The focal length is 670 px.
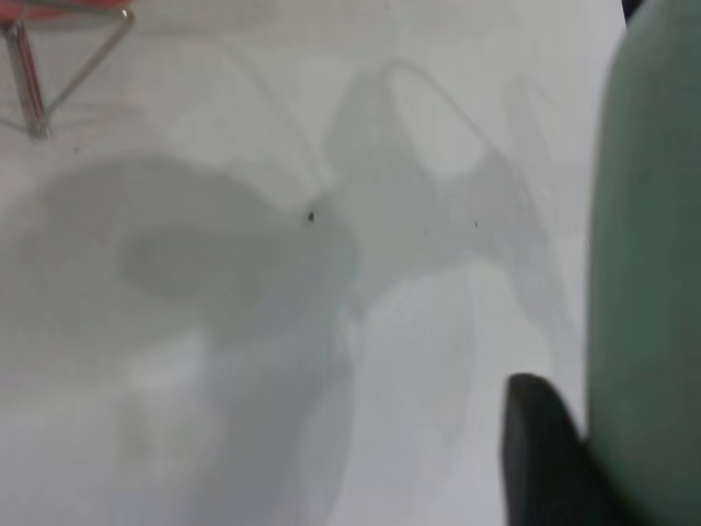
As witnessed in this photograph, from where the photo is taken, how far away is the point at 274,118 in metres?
0.34

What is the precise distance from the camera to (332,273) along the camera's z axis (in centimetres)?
35.5

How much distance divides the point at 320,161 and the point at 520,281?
0.648 feet

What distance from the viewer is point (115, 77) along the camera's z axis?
282 millimetres

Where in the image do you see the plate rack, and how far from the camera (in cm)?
(34, 77), 25.8 cm

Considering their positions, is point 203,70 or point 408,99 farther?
point 408,99

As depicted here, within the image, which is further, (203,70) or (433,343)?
(433,343)

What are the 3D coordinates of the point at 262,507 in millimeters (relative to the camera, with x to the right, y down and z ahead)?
(-43, 107, 306)

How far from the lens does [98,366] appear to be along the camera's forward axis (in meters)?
0.26

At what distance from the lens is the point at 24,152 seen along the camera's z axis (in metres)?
0.25

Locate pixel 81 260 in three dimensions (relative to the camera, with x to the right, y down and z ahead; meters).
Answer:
(-0.107, -0.004, 0.262)

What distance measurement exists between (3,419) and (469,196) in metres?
0.31

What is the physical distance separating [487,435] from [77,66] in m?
0.32

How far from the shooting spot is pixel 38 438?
9.55 inches

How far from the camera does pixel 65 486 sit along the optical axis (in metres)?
0.25

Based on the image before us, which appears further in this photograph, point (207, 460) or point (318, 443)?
point (318, 443)

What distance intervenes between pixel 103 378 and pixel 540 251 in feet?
1.14

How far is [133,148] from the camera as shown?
0.931ft
